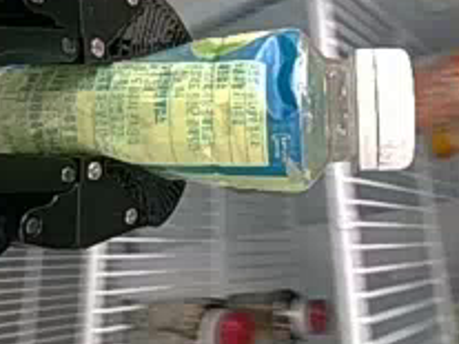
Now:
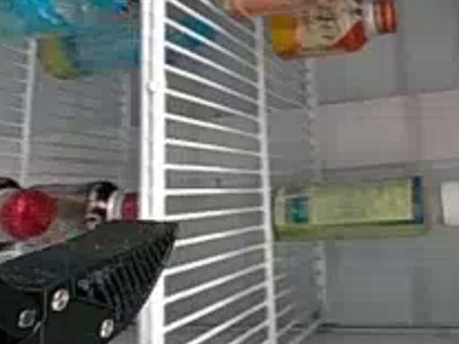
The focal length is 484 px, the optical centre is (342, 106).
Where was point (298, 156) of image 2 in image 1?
out of view
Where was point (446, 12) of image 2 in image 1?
out of view
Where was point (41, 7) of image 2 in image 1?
hidden
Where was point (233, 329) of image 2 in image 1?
out of view
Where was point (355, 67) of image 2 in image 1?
out of view
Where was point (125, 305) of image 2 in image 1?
out of view
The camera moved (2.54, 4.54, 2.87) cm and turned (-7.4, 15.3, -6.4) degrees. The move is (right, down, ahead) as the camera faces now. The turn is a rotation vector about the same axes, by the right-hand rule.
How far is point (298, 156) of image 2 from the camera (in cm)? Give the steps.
Match in image 1: out of view, so can't triangulate
Depth ≈ 63.4 cm
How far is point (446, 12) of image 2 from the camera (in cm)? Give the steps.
Match in image 1: out of view, so can't triangulate
Depth ≈ 63.1 cm
